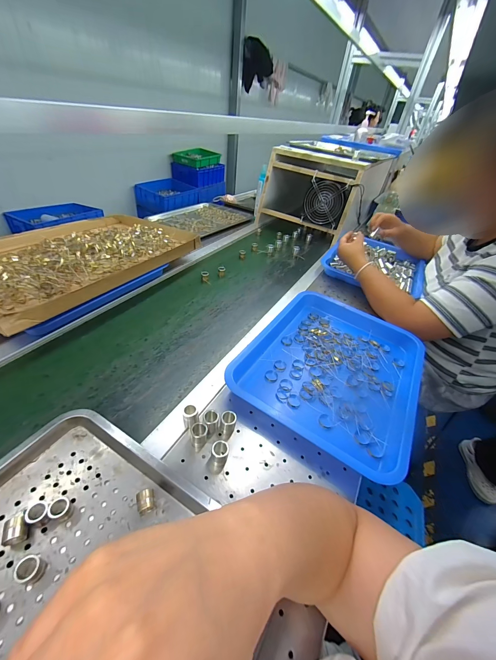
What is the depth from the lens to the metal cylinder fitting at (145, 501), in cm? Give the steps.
Edges: (145, 488), (145, 514)
Real size across the view ≈ 3.1 cm
Apparent size = 514 - 488 = 26 px
Focal length ≈ 270 px
Depth = focal length × real size / apparent size = 270 × 3.1 / 26 = 32.2 cm
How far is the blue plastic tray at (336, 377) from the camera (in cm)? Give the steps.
Edges: (230, 362), (407, 474)
Real size across the view ≈ 40.9 cm
Apparent size = √((407 - 230)² + (474 - 362)²) = 209 px
Depth = focal length × real size / apparent size = 270 × 40.9 / 209 = 52.8 cm
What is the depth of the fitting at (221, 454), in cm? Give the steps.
Edges: (221, 440), (218, 471)
Real size across the view ≈ 4.3 cm
Apparent size = √((221 - 218)² + (471 - 440)²) = 31 px
Depth = focal length × real size / apparent size = 270 × 4.3 / 31 = 37.5 cm
